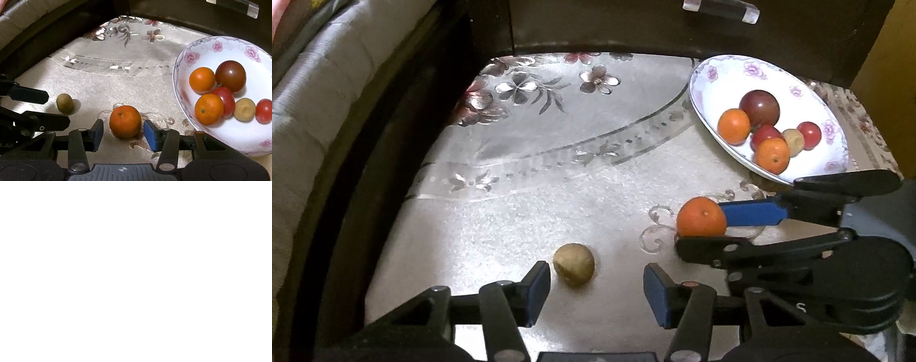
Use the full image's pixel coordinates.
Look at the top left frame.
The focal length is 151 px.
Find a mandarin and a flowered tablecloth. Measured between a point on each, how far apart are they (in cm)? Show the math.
Mandarin: at (125, 121), depth ≈ 14.8 cm
Flowered tablecloth: at (102, 85), depth ≈ 21.9 cm
Difference in the image plane ≈ 4.9 cm
Depth difference = 21.9 - 14.8 = 7.1 cm
Total distance = sqrt(difference in the image plane^2 + depth difference^2) = sqrt(4.9^2 + 7.1^2) = 8.6 cm
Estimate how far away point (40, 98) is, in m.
0.167
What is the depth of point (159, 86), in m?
0.199
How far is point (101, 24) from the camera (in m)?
0.334
